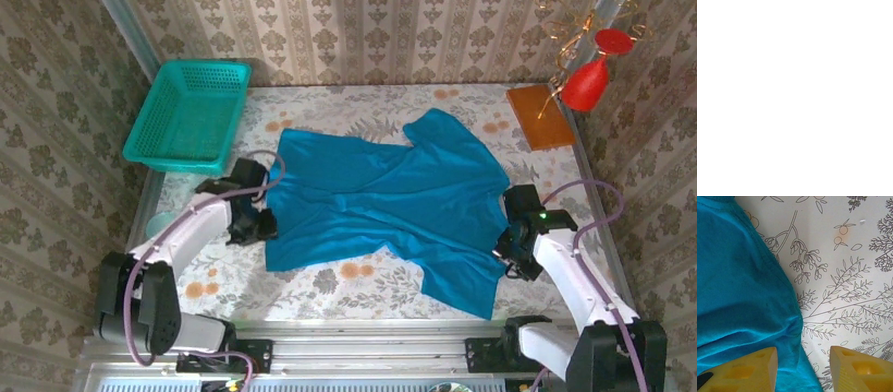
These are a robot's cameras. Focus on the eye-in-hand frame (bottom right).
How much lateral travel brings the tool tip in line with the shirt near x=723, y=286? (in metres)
left by 0.067 metres

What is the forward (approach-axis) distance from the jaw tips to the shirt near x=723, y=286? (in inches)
2.2 inches

